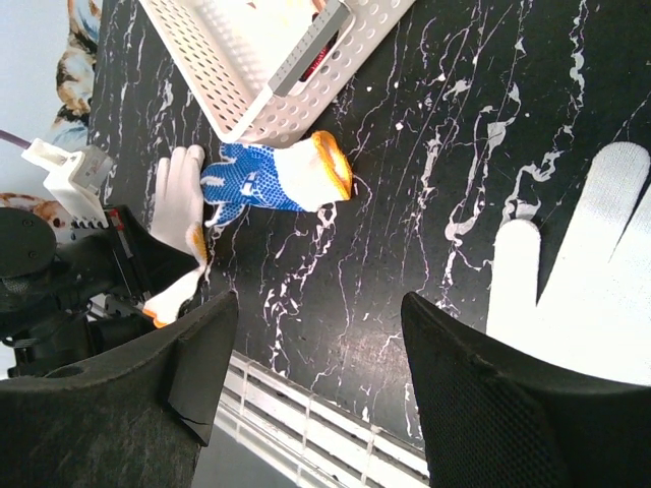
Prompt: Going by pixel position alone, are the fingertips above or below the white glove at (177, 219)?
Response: below

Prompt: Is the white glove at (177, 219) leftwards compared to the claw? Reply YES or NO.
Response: YES

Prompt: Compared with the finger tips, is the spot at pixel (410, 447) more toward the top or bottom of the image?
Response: bottom

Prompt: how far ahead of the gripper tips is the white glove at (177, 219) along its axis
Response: 276 mm

